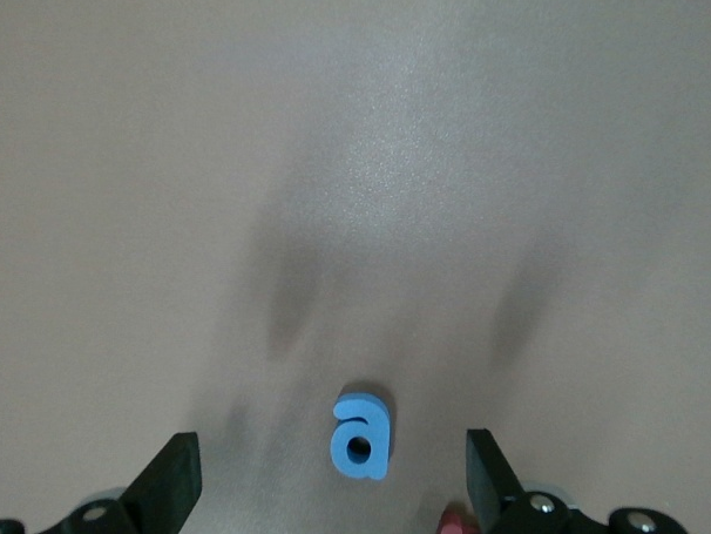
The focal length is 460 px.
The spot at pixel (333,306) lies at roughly 18.4 centimetres from the camera.
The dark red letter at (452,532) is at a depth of 17.9 centimetres.
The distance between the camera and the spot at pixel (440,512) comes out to 18.6 centimetres.
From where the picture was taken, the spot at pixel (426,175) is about 17.7 centimetres away.
